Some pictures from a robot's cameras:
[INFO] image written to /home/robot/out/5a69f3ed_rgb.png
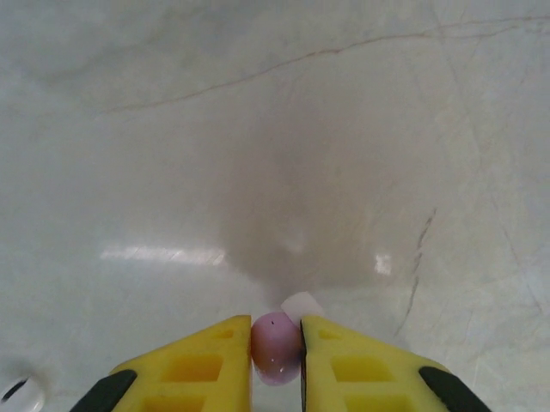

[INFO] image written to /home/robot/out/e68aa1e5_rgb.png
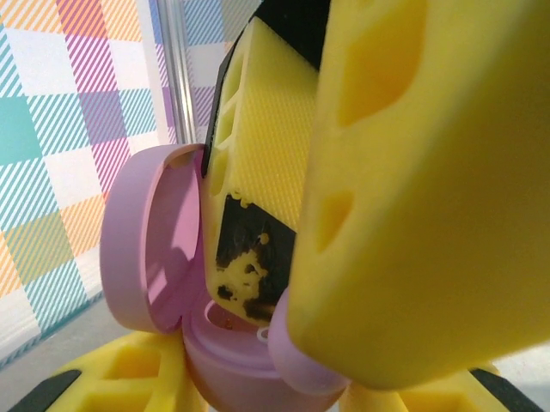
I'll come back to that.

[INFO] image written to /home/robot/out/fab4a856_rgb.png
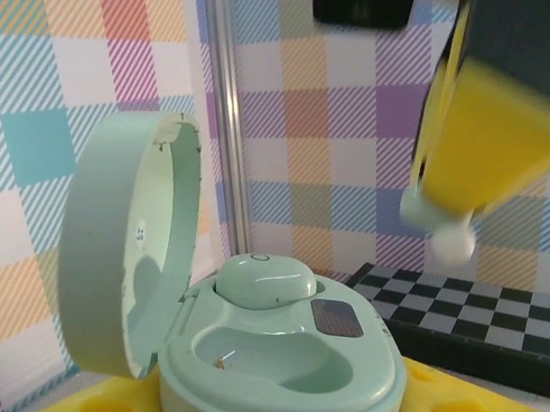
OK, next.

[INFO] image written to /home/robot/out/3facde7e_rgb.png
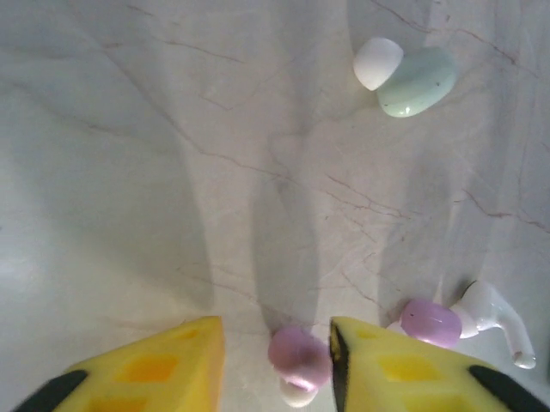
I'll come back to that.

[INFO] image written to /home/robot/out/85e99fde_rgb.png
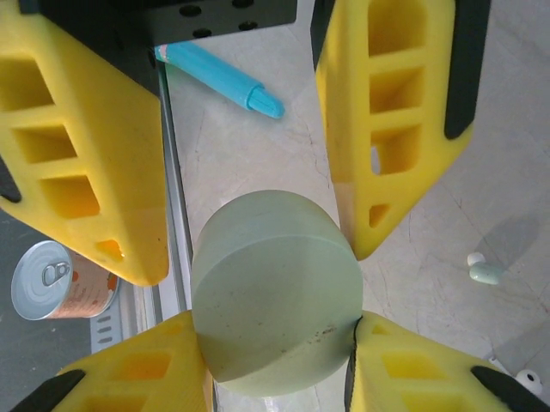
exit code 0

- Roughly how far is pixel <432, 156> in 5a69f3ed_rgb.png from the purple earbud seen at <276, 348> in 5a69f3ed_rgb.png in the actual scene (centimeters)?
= 6.1
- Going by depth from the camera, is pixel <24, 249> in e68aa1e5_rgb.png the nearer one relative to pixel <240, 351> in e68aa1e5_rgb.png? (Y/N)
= N
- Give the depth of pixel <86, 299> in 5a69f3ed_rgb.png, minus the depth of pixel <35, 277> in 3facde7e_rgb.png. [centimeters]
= 3.9
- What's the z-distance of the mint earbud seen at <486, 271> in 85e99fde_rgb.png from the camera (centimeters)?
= 25.8
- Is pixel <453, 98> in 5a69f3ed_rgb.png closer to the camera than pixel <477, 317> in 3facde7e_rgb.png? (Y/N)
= Y
